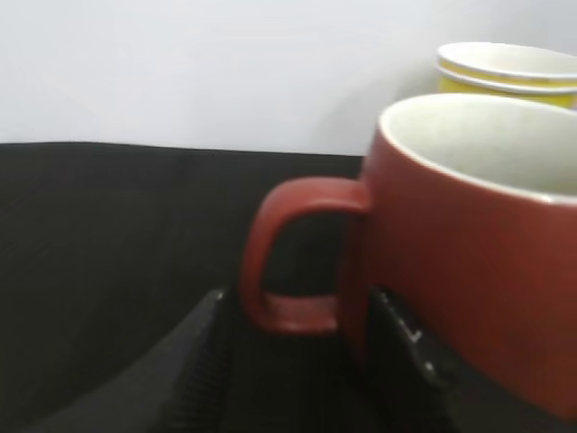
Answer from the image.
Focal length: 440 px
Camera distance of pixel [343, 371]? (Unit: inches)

5.9 in

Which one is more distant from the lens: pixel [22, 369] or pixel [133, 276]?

pixel [133, 276]

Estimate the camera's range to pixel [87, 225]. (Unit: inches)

8.7 in

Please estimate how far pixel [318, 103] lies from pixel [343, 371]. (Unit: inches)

7.4 in

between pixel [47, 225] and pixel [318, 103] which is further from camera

pixel [318, 103]

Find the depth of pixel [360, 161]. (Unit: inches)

11.7 in

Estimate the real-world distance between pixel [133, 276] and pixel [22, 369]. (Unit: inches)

2.1 in

